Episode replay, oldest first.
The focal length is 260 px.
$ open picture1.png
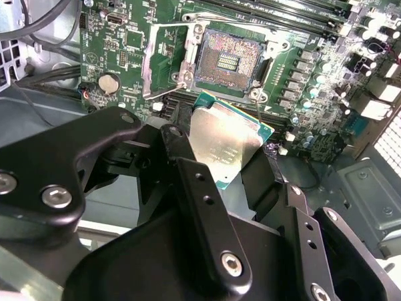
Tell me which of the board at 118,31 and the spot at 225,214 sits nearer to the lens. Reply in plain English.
The spot at 225,214 is closer.
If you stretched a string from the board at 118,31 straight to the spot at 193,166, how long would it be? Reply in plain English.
Straight line: 208 millimeters.
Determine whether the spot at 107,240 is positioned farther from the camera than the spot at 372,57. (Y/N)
N
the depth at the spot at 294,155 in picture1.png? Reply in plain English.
I'd estimate 321 millimeters.
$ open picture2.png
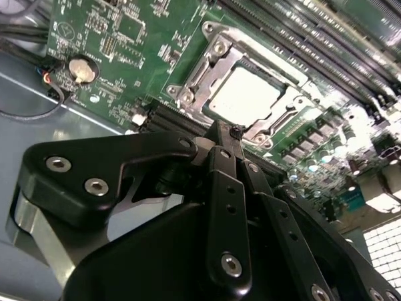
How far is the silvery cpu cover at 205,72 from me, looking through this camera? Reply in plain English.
I'd say 187 millimeters.
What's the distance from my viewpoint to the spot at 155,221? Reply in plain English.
Its depth is about 76 millimeters.
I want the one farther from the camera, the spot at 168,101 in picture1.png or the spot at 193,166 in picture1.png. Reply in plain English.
The spot at 168,101 in picture1.png, I'd say.
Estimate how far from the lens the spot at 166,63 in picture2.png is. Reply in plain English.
I'd say 193 millimeters.
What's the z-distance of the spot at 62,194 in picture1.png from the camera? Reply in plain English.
Maybe 65 millimeters.
